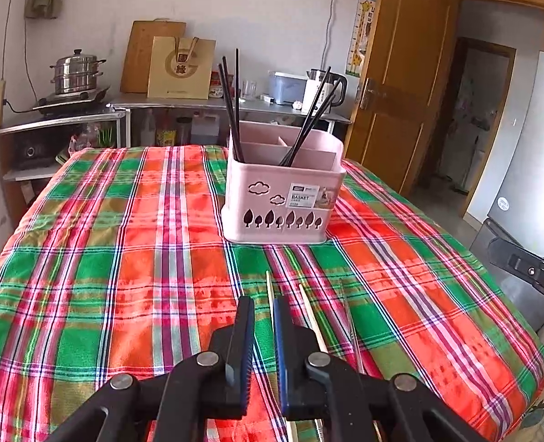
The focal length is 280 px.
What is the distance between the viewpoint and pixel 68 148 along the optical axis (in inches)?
42.46

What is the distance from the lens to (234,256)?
33.6 centimetres

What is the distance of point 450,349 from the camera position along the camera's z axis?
0.841 ft

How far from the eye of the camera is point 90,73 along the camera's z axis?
1.004 m

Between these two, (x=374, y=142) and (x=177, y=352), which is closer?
(x=177, y=352)

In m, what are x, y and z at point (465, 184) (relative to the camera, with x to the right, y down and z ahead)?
(2.878, -0.567, 3.427)

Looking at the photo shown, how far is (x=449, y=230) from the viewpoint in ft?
7.396

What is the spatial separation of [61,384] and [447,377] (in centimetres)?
37.4

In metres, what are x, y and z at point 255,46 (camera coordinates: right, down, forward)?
(-0.094, -1.058, 1.450)

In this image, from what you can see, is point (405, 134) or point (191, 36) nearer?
point (191, 36)

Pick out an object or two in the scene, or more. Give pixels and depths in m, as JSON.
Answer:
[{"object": "steamer pot", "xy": [79, 73], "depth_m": 0.952}, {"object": "wooden door", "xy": [402, 64], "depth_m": 1.332}, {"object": "plaid-covered table", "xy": [88, 278], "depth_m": 0.255}, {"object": "pink utensil basket", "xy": [284, 205], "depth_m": 0.356}, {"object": "metal counter", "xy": [179, 105], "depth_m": 1.104}]

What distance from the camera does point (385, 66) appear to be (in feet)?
4.271

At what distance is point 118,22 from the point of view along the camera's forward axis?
1.101m

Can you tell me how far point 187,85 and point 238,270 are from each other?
48.53 inches

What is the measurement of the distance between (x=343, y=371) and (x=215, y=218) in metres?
0.354

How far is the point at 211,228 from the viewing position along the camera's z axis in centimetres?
37.8

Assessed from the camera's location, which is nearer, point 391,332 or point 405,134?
point 391,332

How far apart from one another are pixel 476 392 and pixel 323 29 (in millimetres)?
1932
